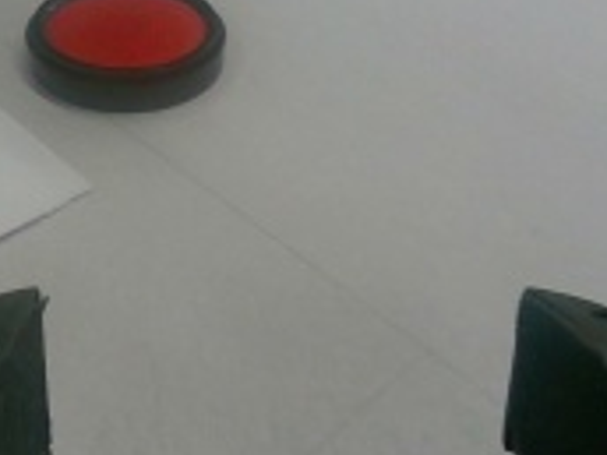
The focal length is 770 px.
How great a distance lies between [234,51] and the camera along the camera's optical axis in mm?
288

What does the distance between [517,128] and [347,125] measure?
0.06 meters

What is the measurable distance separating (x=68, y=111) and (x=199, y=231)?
70 millimetres

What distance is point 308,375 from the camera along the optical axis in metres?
0.18

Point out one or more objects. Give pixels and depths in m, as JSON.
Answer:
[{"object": "disc", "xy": [125, 37], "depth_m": 0.263}]

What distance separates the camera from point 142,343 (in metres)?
0.18

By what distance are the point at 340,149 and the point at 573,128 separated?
0.270 feet

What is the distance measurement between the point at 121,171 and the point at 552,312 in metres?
0.16

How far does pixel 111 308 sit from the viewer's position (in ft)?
0.63

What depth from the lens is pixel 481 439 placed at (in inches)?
7.00

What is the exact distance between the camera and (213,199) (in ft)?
0.74

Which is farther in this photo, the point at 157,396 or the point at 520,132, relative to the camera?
the point at 520,132

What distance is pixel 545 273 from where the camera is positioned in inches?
8.70

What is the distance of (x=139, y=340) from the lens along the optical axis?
18.5 centimetres

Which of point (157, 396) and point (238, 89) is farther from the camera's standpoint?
point (238, 89)

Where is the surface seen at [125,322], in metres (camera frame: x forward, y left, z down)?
(0.189, 0.045, 0.024)

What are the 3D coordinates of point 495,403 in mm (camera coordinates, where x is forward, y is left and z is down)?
(186, -45, 42)

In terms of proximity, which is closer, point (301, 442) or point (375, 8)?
point (301, 442)
